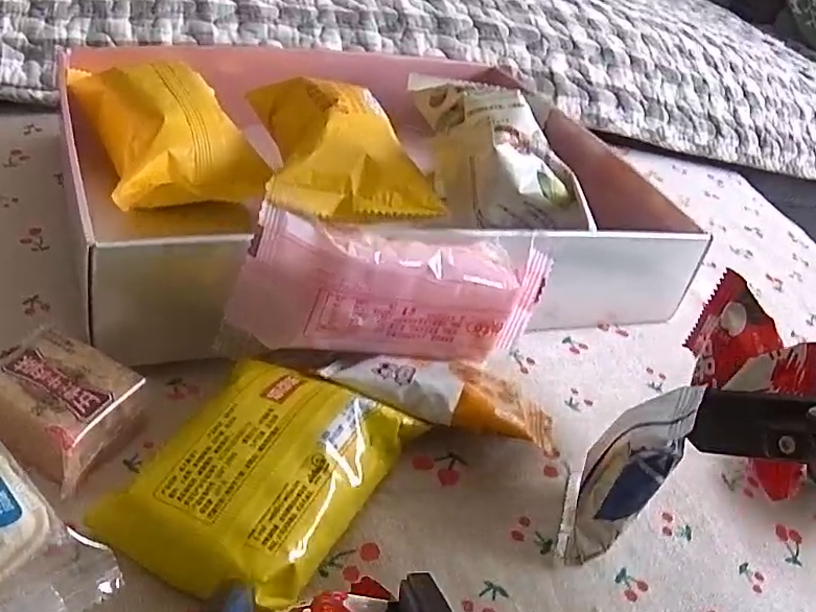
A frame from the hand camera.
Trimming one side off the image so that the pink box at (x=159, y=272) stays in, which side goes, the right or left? Right
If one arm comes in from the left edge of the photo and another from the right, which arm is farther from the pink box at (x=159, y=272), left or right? Right
